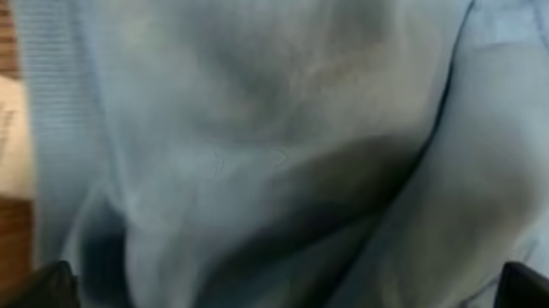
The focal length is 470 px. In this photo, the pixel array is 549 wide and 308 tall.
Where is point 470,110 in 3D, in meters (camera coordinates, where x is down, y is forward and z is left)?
(-0.012, 0.122, -0.052)

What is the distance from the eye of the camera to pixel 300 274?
0.408 feet

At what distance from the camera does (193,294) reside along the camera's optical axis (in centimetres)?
11.9

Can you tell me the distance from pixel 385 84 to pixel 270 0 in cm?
3.6

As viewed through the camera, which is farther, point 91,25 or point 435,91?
point 435,91

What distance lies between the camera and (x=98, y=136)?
0.108 meters

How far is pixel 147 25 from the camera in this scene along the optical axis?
104 mm

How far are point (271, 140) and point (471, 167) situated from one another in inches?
2.04

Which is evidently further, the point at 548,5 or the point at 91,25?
the point at 548,5

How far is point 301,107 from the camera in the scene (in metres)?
0.115

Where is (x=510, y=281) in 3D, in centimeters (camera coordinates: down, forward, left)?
(2.5, 9.0, -4.6)

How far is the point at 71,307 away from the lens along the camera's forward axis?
0.320ft

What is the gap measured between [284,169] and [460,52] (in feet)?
0.196

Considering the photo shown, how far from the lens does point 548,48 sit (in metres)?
0.125

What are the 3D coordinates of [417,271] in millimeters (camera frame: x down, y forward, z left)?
(29, 117, -35)

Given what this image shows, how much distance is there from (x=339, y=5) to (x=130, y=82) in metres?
0.054

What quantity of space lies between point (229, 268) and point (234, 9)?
0.210 feet

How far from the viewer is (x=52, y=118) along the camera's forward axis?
106 mm

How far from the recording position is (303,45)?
114mm

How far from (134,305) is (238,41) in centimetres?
6.9
